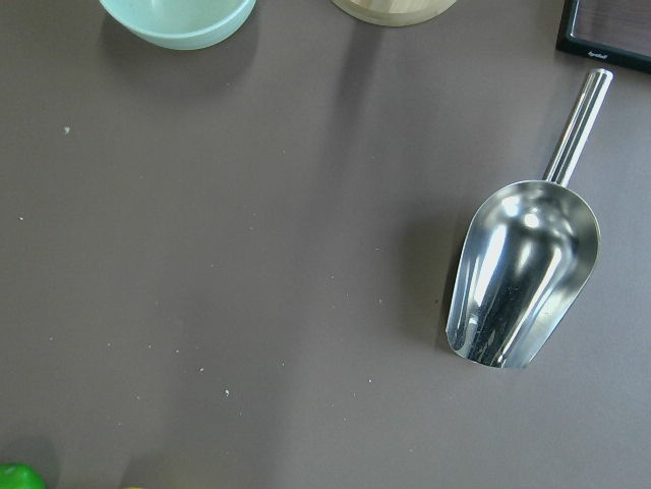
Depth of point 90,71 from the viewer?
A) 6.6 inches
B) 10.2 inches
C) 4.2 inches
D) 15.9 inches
D

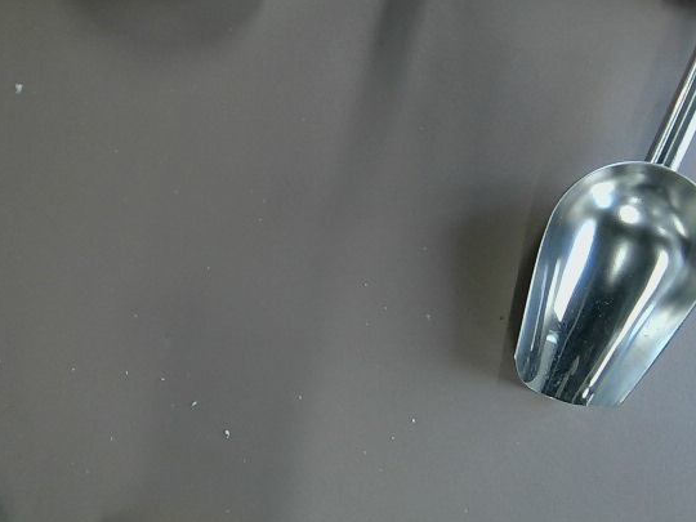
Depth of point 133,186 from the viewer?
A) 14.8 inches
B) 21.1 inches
A

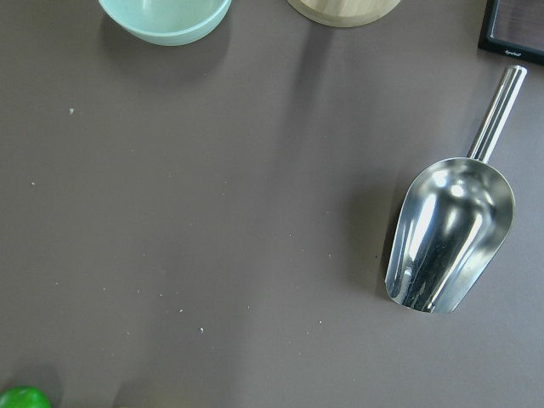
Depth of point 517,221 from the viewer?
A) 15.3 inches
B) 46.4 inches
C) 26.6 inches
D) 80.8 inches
A

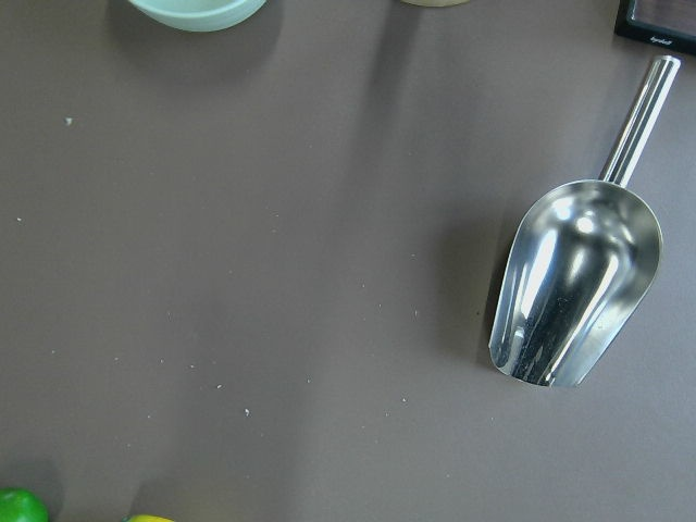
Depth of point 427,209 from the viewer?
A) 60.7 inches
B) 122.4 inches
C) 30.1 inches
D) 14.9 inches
D

